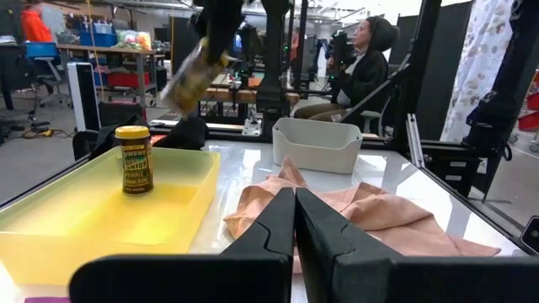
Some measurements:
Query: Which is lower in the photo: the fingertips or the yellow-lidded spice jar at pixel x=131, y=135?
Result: the fingertips
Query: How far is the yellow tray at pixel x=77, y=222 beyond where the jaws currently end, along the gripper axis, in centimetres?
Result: 22.2 centimetres
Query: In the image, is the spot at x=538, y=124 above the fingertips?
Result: yes
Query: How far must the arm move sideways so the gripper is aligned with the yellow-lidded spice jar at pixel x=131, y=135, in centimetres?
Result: 22.8 centimetres left
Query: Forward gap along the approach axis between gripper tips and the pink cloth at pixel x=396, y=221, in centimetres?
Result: 25.5 centimetres
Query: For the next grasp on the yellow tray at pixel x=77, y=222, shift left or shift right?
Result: left
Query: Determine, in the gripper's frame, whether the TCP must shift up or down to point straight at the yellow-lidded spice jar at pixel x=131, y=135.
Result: down
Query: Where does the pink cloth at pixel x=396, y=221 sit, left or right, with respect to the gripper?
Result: right
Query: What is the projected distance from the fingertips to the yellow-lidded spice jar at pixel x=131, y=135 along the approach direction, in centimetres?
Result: 30.8 centimetres
